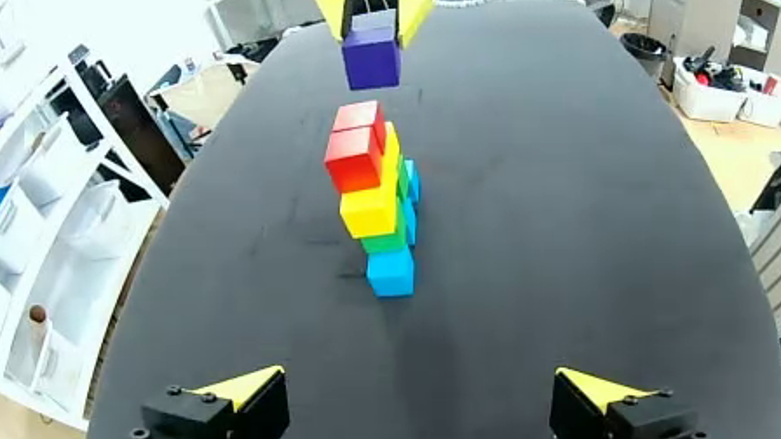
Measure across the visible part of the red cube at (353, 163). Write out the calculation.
Physical span ~ 4.1 cm
Edges: (347, 129), (359, 189)
Span in pixels = sqrt((359 - 347)**2 + (189 - 129)**2) = 61 px
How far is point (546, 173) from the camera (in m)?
0.344
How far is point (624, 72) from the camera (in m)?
0.441
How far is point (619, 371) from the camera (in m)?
0.222
